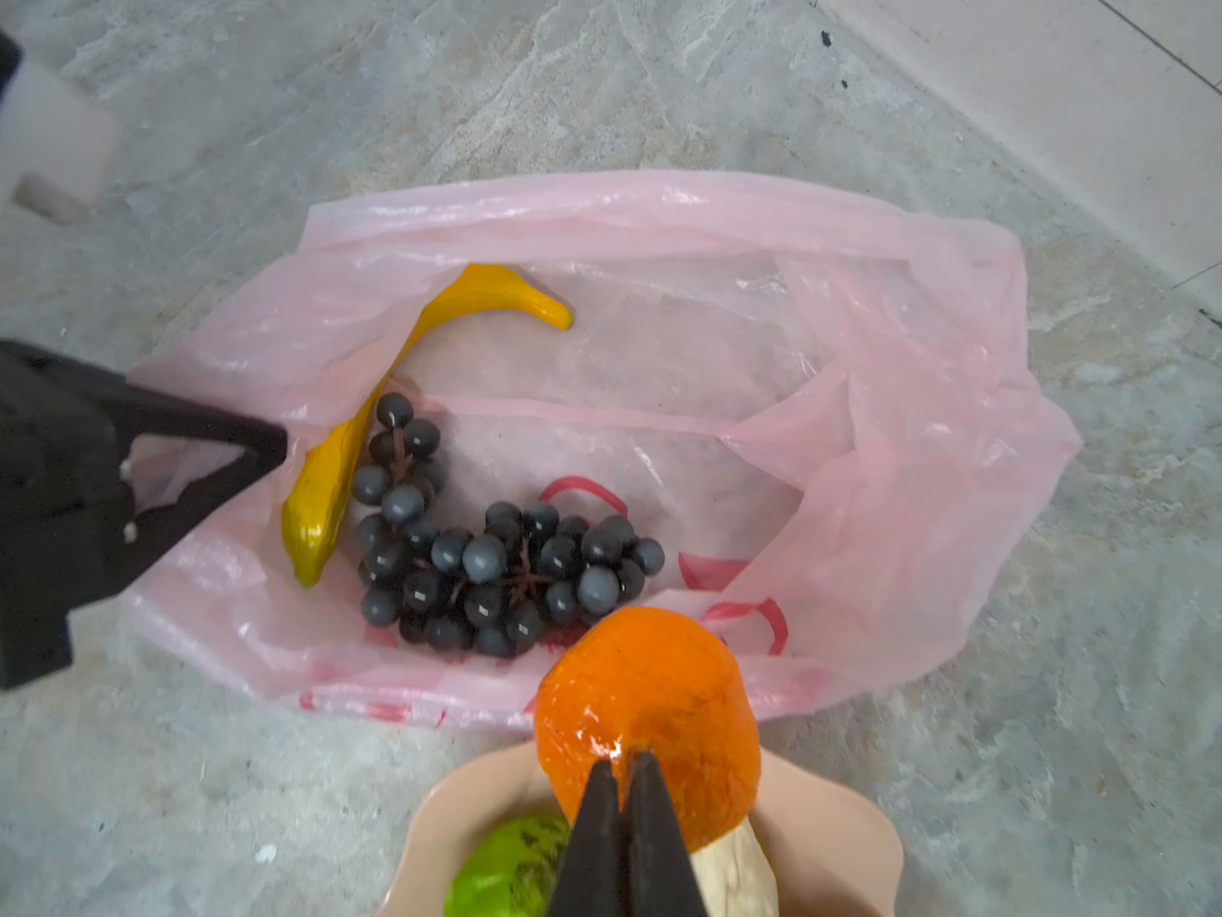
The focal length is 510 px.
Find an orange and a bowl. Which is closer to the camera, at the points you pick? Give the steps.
Orange: at (644, 689), depth ≈ 10.1 cm
Bowl: at (828, 838), depth ≈ 22.5 cm
Comparison: 10.1 < 22.5
Closer: orange
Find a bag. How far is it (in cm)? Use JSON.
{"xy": [787, 390], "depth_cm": 31.8}
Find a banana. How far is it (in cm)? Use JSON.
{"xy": [486, 288], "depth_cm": 28.4}
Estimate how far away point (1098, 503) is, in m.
0.33
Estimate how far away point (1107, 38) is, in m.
0.31
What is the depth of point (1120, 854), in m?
0.29
